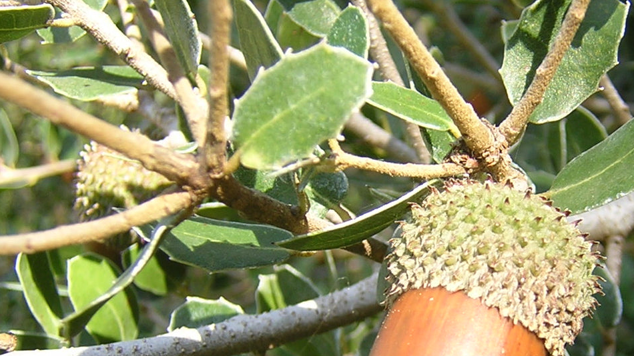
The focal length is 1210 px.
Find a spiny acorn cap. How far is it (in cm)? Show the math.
Pixel: (498, 258)
Edge pixels: (404, 221), (592, 295)
Span in the image = sqrt((592 - 404)**2 + (295 - 221)**2) = 202 px
Actual span ~ 2.2 cm
Distance from the camera = focal length * actual span / span in the image = 1210 * 2.2 / 202 = 13.2 cm
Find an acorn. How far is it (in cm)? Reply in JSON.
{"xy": [469, 331], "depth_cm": 12.8}
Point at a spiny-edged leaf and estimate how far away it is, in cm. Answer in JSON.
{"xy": [625, 154], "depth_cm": 13.5}
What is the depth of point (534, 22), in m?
0.14
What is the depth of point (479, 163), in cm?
13.4
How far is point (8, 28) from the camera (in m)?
0.14
